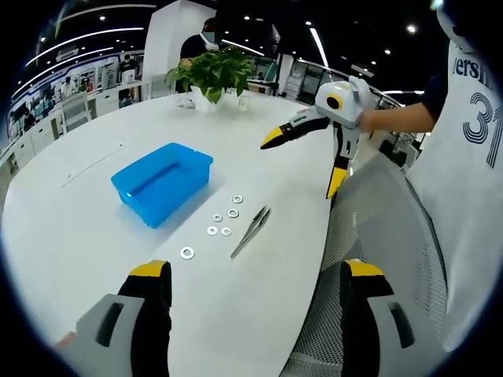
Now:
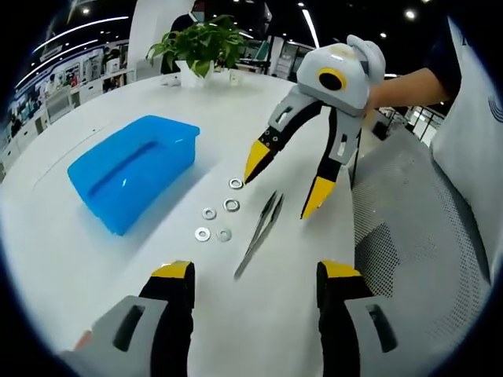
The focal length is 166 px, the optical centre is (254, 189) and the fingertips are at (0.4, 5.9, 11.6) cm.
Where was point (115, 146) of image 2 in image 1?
[148, 165]
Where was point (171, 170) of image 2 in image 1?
[192, 187]
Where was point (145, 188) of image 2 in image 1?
[172, 197]
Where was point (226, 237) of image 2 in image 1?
[228, 233]
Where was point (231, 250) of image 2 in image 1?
[230, 242]
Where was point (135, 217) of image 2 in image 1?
[165, 217]
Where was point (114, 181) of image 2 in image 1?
[148, 190]
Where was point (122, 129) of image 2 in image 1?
[153, 152]
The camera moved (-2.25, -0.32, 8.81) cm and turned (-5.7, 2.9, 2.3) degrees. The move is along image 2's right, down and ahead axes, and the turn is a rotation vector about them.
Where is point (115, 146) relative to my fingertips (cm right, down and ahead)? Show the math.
In image 1: (148, 165)
Lens distortion: too large to triangulate
Depth: about 17.7 cm
Right of the camera: about -20.7 cm
Down from the camera: about -6.4 cm
From the fingertips = (right, down, depth) - fingertips = (-20.7, -6.4, 17.7) - (0.4, 5.9, 11.6) = (-21.1, -12.3, 6.1) cm
Would closing now pinch that exact spot? no
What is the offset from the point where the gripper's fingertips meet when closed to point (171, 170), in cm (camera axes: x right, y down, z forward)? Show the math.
In image 1: (192, 187)
Lens distortion: too large to triangulate
Depth: about 18.7 cm
Right of the camera: about -10.3 cm
Down from the camera: about -2.4 cm
From the fingertips = (right, down, depth) - fingertips = (-10.3, -2.4, 18.7) - (0.4, 5.9, 11.6) = (-10.7, -8.3, 7.1) cm
Would closing now pinch that exact spot? no
